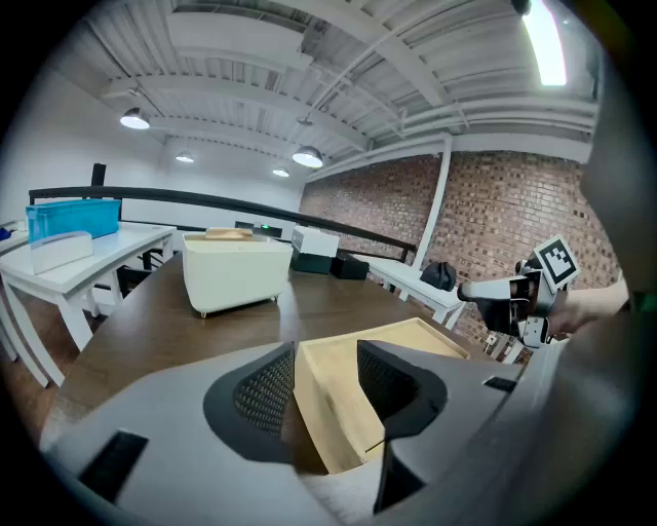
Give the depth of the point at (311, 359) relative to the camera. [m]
0.14
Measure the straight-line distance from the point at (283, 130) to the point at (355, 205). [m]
2.70
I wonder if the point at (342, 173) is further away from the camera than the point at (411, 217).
Yes
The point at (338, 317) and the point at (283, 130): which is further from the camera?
point at (283, 130)
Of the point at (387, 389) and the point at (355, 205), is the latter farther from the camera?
Yes
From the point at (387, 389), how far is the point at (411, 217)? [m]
2.44
